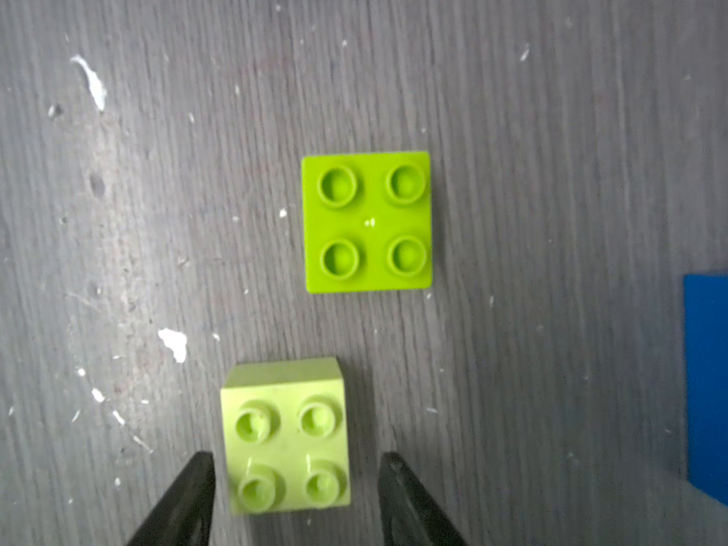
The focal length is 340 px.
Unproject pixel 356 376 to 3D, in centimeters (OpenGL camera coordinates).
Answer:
(-0.3, -3.0, -10.7)

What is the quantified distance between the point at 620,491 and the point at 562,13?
0.138m

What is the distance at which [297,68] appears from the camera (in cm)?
9.8

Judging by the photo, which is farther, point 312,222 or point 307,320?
point 307,320

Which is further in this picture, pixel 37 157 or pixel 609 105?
pixel 609 105

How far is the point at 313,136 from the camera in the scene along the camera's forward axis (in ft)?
0.329

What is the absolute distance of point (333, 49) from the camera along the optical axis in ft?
0.327

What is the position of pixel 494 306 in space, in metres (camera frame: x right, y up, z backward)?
(0.038, -0.010, -0.113)

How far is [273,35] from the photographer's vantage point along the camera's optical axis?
0.096m

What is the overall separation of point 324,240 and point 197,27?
71 millimetres

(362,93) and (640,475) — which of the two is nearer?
(362,93)

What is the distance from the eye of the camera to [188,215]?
9.5cm

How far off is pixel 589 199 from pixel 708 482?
0.290ft

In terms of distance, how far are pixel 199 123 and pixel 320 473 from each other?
9.5cm

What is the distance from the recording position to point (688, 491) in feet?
0.420

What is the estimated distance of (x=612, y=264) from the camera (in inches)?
4.67

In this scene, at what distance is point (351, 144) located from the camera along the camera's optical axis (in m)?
0.102

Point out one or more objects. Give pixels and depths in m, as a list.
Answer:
- pale yellow brick (286, 436): 0.084 m
- lime green brick (365, 221): 0.085 m
